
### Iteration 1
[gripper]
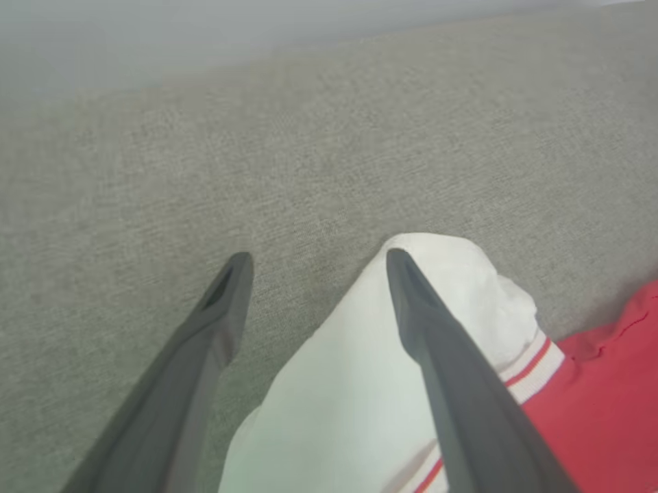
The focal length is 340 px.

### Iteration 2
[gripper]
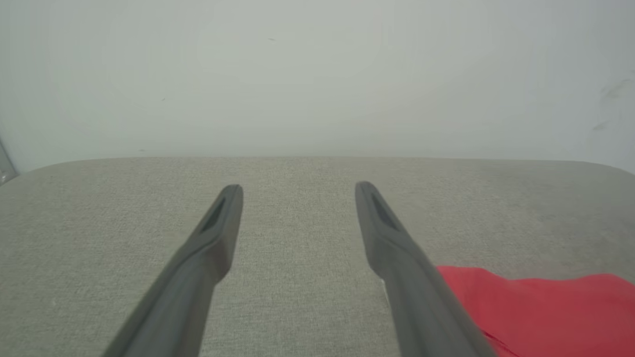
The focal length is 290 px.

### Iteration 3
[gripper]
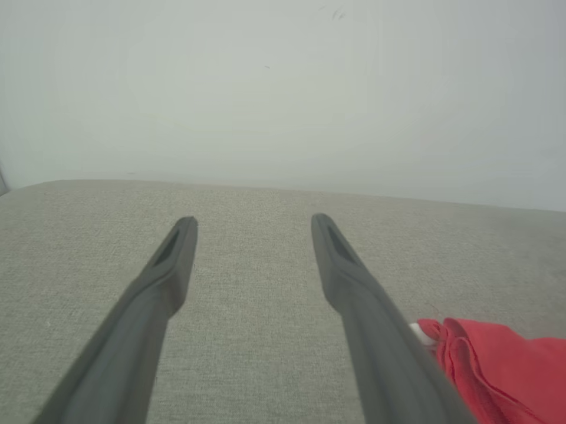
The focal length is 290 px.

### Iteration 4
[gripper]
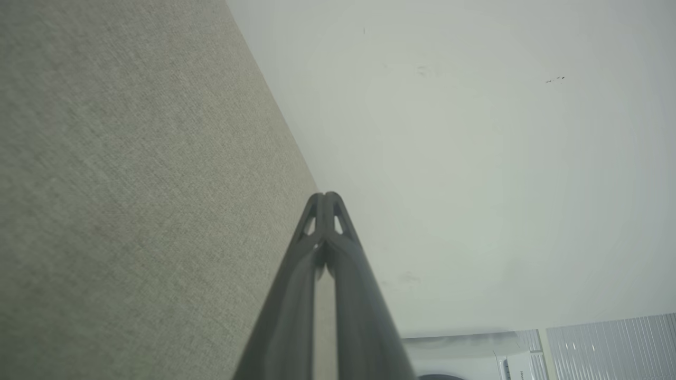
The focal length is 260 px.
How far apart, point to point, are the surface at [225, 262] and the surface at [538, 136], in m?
0.71

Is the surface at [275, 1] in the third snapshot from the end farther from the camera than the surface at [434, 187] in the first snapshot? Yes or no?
Yes

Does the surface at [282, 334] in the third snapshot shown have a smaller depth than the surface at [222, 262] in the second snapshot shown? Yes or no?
No

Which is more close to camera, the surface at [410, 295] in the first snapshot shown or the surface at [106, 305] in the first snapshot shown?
surface at [410, 295] in the first snapshot shown

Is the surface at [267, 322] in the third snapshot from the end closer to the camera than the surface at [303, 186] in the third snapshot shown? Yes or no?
Yes

